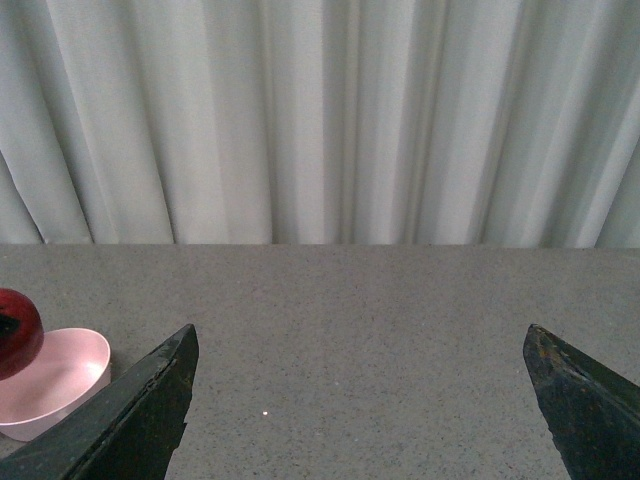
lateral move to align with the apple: 27.2 centimetres left.
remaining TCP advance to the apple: 18.1 centimetres.
